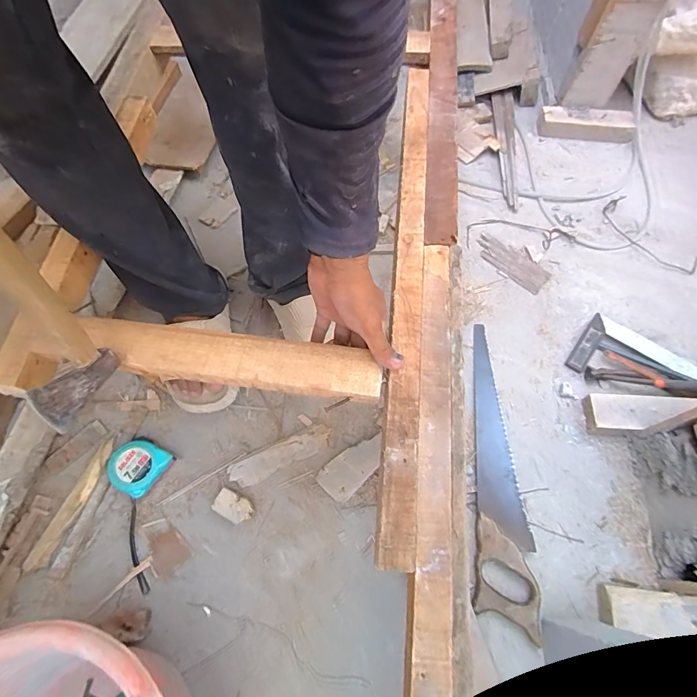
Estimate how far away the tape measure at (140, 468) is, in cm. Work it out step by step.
Endpoints: (155, 443), (116, 490)
Actual span ≈ 9.4 cm
Span in pixels = √((155 - 116)² + (490 - 443)²) = 61 px
Focal length ≈ 420 px
Distance from the camera = focal length × actual span / span in pixels = 420 × 9.4 / 61 = 64.7 cm
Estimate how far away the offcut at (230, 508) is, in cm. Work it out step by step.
Endpoints: (216, 496), (251, 518)
Actual span ≈ 6.2 cm
Span in pixels = √((251 - 216)² + (518 - 496)²) = 41 px
Distance from the camera = focal length × actual span / span in pixels = 420 × 6.2 / 41 = 63.5 cm
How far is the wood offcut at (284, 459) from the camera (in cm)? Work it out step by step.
Endpoints: (229, 481), (330, 430)
Actual span ≈ 18.1 cm
Span in pixels = √((330 - 229)² + (481 - 430)²) = 113 px
Distance from the camera = focal length × actual span / span in pixels = 420 × 18.1 / 113 = 67.3 cm
